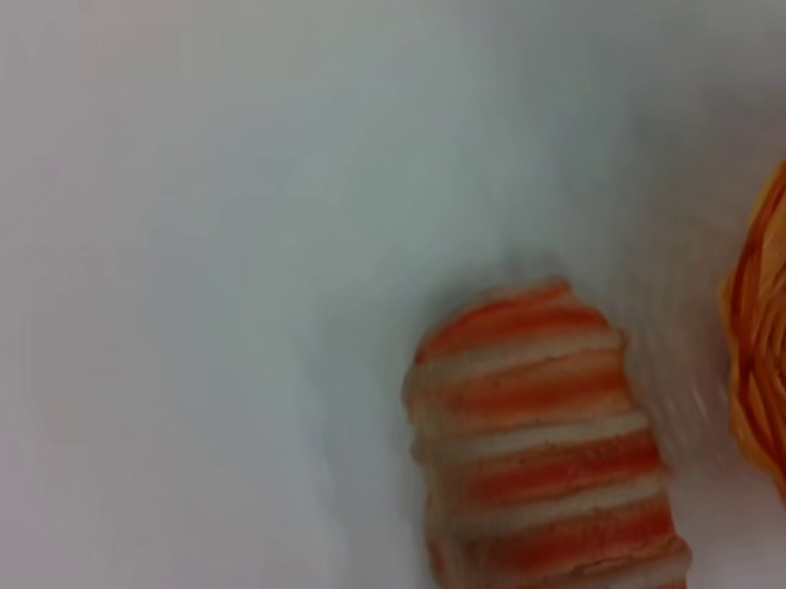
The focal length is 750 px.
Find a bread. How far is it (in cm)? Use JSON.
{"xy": [540, 428], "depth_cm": 17.4}
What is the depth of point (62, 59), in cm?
21.3
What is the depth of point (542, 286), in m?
0.190
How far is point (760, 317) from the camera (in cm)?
18.5
